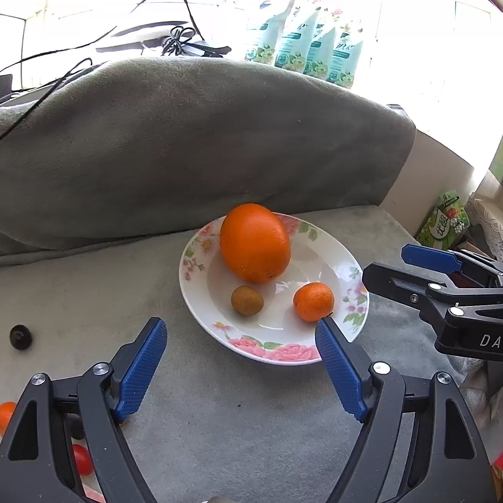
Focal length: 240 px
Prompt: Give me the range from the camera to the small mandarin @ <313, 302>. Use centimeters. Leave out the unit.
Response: 18.9

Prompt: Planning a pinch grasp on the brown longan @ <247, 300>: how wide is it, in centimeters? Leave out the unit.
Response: 2.7

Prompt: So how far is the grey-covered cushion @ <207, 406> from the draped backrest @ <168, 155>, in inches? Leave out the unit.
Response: 8.4

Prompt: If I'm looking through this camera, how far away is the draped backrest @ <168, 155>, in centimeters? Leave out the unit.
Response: 19.9

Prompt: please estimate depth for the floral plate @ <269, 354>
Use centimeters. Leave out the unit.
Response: 15.8

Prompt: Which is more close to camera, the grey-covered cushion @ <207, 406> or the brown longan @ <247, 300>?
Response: grey-covered cushion

